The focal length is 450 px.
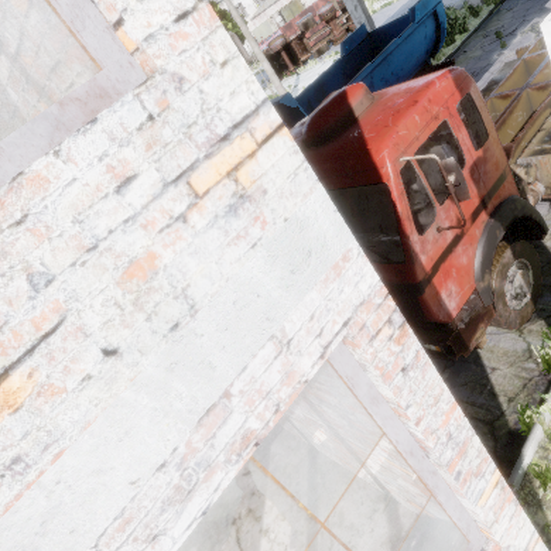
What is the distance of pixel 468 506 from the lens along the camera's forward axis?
2.84 meters

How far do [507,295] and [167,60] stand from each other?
236 inches

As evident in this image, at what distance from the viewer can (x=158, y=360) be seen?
1569mm

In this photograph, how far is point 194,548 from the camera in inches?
212

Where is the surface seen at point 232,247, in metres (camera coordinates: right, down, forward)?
(-0.16, -0.10, 1.69)

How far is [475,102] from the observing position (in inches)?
207

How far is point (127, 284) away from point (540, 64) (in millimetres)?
10035

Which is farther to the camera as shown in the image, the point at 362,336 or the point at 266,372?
the point at 362,336

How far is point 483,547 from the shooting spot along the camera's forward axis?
3090 millimetres

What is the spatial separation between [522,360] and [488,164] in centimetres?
271

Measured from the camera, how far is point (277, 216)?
70.3 inches

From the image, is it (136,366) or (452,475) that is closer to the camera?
(136,366)

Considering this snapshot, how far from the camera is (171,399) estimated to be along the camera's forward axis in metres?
1.61

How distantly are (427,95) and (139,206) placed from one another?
4.39 meters

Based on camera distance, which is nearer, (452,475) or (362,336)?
(362,336)

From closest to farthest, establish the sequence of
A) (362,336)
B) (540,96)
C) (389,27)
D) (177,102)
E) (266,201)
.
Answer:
(177,102) < (266,201) < (362,336) < (540,96) < (389,27)

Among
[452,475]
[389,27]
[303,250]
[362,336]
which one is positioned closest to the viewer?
[303,250]

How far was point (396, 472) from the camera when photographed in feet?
11.5

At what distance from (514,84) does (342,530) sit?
913 centimetres

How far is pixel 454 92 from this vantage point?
16.6 feet

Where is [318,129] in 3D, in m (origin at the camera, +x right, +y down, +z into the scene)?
(0.54, -1.82, 5.61)

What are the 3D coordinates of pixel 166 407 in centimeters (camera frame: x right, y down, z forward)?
(-39, 47, 160)

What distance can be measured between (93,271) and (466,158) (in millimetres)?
4929
